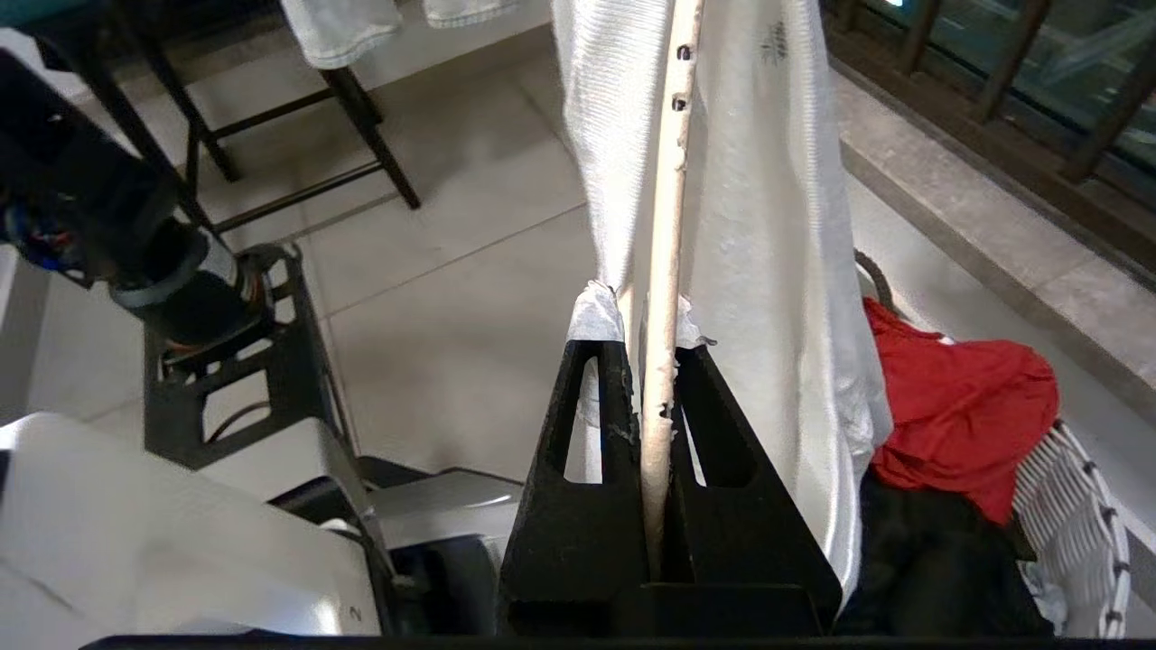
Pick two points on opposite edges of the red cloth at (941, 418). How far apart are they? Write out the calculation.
Real size: about 13.3 cm
Endpoints: (921, 486), (965, 342)
Size in pixels = sqrt((965 - 921)^2 + (486 - 342)^2) = 151 px
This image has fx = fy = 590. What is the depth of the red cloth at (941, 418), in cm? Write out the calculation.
Distance from the camera = focal length * real size / size in pixels = 590 * 13.3 / 151 = 52.0 cm
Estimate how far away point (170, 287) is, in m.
0.481
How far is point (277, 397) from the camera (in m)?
0.506
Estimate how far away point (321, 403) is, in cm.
49.3
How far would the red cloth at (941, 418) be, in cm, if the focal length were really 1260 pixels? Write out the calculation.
Distance from the camera = focal length * real size / size in pixels = 1260 * 13.3 / 151 = 111.0 cm
